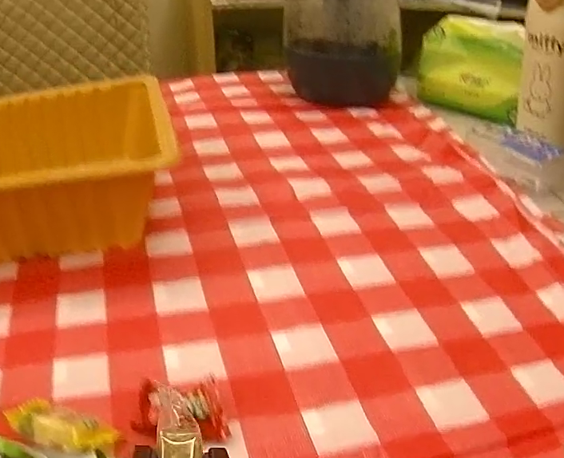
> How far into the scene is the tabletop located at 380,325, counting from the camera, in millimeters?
312
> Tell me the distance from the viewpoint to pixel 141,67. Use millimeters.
1253
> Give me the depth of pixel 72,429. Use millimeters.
217
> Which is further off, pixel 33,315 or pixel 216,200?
pixel 216,200
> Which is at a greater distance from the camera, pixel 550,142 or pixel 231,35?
pixel 231,35
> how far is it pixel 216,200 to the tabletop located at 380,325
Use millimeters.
170
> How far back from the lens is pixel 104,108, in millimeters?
495
